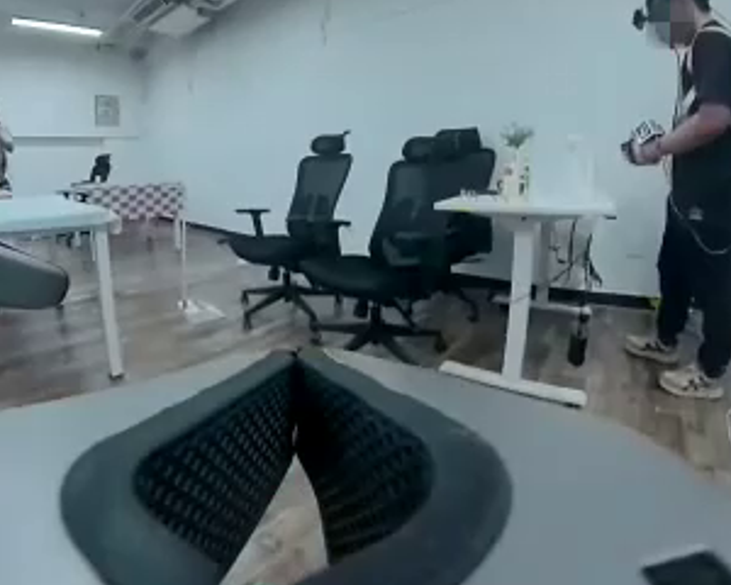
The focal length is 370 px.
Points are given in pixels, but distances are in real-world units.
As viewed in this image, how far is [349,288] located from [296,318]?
0.814m

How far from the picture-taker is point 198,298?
240.4cm

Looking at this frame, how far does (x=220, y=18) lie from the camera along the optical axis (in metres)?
3.395

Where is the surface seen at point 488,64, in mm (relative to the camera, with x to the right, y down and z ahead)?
(897, -1464, 2134)

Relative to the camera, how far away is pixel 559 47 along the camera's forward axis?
186.6 cm

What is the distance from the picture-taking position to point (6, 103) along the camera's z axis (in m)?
3.131

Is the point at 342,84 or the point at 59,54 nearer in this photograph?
the point at 342,84

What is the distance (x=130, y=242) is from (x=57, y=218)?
3.128 meters

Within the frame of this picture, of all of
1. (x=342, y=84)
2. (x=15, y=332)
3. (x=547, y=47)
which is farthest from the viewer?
(x=342, y=84)

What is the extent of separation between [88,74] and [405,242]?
5.823 meters

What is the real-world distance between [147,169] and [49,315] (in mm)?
4305

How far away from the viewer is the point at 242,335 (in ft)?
6.453

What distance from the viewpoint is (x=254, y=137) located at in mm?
3558

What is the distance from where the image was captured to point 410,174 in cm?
190.0

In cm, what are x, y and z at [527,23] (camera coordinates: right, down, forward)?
(114.3, -163.5, 189.9)

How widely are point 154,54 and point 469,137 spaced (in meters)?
5.424

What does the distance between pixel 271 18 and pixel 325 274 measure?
3.158m

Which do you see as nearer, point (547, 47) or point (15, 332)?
point (15, 332)

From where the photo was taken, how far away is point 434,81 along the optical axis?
7.780 feet

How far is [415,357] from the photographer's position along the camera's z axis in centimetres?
181.8

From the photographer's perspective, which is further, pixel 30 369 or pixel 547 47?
pixel 547 47

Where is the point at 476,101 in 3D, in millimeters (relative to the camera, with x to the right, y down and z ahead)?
(808, -1253, 2270)

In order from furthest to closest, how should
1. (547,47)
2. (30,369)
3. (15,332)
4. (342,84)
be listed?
(342,84) > (547,47) > (15,332) > (30,369)
